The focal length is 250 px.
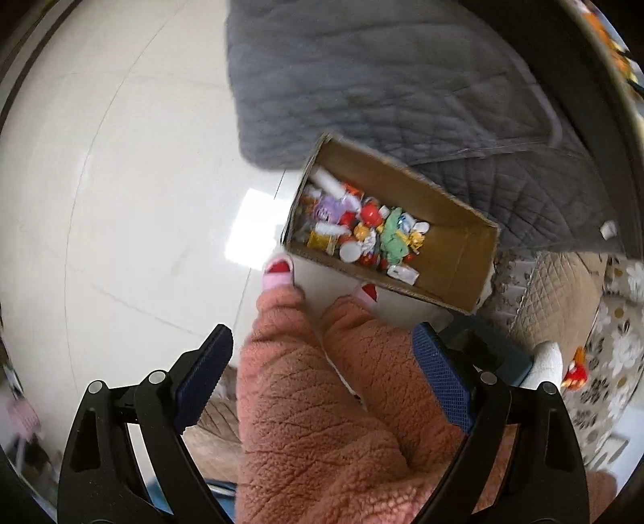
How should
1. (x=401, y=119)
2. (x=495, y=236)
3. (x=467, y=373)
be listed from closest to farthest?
(x=467, y=373), (x=401, y=119), (x=495, y=236)

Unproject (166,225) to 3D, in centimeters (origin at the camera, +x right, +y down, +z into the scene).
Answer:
(-48.3, -10.9, 64.3)

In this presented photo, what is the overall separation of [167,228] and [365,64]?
697 mm

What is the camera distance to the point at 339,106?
0.947ft

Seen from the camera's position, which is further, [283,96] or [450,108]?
[283,96]

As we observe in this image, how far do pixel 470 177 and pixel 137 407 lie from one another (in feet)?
1.494

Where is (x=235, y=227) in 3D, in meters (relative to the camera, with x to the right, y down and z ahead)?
(-0.256, -0.099, 0.681)

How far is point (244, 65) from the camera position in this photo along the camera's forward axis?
232 mm

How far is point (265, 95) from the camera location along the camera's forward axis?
29.2cm

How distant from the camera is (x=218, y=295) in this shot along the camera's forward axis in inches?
27.48

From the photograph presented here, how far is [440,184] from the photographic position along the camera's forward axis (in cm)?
42.9

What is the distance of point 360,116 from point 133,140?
77.7cm

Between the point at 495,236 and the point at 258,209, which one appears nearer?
the point at 495,236

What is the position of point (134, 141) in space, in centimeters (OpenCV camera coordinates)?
(-63.8, -40.4, 57.9)

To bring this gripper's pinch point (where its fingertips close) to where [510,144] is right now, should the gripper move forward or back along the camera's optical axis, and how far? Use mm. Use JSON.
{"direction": "forward", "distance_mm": 67}

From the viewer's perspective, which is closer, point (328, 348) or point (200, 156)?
point (328, 348)

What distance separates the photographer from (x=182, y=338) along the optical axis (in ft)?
2.275

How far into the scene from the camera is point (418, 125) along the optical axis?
269 mm

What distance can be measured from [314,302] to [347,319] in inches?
6.47

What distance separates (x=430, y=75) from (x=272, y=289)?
0.608 m

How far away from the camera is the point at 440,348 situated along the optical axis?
87mm

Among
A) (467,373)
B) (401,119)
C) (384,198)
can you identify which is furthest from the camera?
(384,198)

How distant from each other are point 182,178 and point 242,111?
1.317ft

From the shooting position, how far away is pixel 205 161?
63.8 centimetres

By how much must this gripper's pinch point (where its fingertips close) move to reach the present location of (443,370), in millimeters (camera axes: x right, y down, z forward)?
(45, 5, -52)

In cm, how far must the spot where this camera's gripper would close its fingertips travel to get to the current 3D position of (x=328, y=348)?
42.9

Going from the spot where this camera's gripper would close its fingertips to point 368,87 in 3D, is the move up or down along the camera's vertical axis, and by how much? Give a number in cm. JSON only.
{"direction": "up", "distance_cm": 23.2}
